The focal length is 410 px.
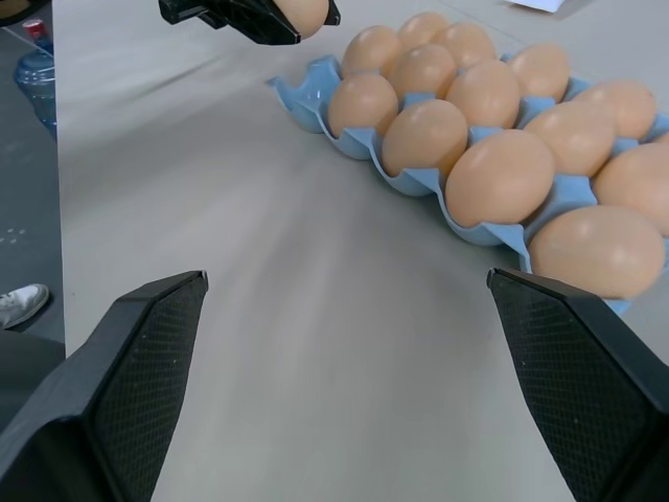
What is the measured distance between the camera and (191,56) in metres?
0.37

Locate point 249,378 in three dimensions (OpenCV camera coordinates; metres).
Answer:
(-0.032, 0.052, 0.167)

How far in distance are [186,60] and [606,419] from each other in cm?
39.9

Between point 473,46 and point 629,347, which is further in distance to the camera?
point 473,46

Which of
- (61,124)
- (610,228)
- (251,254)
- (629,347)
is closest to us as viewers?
(629,347)

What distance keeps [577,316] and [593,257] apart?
10.2 centimetres

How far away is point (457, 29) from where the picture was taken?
27.5 cm

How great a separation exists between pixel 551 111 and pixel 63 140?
0.31 meters

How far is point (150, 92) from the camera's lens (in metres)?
0.33

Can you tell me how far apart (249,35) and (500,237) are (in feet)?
0.61

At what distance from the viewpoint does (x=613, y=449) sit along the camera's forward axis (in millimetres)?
61

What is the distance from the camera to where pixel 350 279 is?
196 mm

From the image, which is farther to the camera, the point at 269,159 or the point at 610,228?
the point at 269,159

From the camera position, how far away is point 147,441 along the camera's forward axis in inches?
2.69

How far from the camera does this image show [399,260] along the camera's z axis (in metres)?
0.20

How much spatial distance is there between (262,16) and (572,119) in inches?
6.75

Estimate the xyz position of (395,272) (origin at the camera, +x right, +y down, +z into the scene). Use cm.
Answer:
(3.2, 1.1, 19.8)

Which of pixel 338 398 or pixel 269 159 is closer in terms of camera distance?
pixel 338 398

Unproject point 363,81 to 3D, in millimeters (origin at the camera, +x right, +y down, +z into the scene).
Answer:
(19, -95, 232)

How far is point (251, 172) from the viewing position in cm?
25.6

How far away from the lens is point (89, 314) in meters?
0.19

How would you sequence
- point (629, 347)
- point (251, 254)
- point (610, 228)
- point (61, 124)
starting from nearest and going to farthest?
1. point (629, 347)
2. point (610, 228)
3. point (251, 254)
4. point (61, 124)
